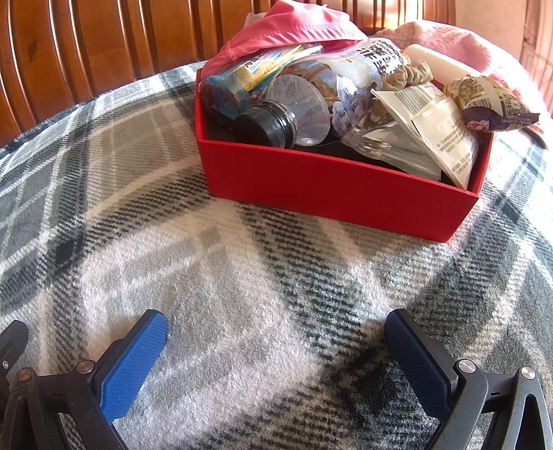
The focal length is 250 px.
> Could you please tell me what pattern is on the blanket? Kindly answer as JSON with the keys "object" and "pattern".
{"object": "blanket", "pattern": "plaid"}
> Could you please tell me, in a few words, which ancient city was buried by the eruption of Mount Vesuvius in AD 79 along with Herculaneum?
Pompeii
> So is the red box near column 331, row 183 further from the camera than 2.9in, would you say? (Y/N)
Y
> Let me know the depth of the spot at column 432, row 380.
I'd estimate 1.9in.
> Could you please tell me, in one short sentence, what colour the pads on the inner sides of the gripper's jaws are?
The pads on the gripper's jaws are blue.
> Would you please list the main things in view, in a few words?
Filled box, bottle, packets, cloth, blanket, wooden panelling, gripper jaws
